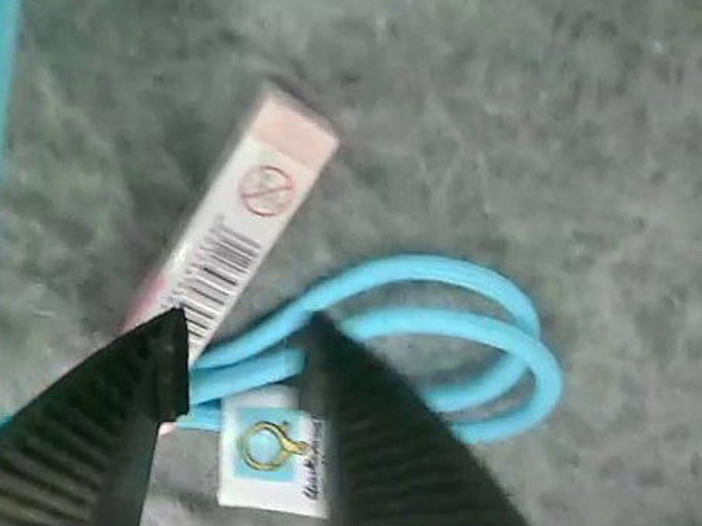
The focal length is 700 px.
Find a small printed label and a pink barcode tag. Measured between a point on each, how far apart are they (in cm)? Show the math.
Small printed label: pixel (274, 449), depth ≈ 16.6 cm
Pink barcode tag: pixel (228, 232), depth ≈ 14.9 cm
Gap across the image ≈ 5.3 cm
Depth gap = 16.6 - 14.9 = 1.7 cm
Total distance = sqrt(gap across the image^2 + depth gap^2) = sqrt(5.3^2 + 1.7^2) = 5.6 cm
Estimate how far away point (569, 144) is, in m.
0.146
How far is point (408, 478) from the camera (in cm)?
9.1
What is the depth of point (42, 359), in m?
0.166
